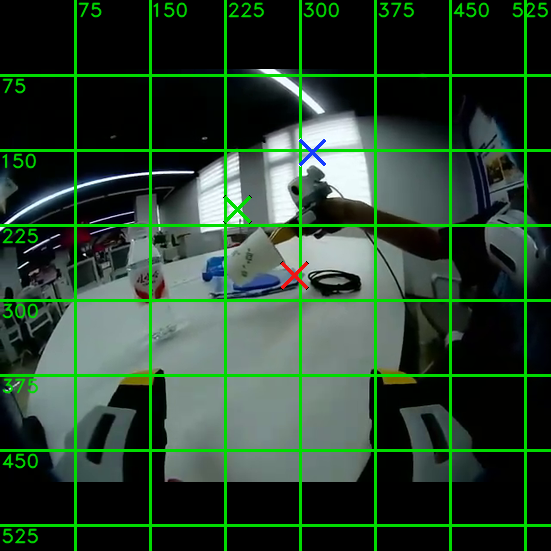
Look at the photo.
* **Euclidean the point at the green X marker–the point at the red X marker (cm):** 343
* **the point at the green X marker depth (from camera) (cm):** 341
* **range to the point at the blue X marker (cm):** 211
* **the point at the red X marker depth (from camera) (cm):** 44
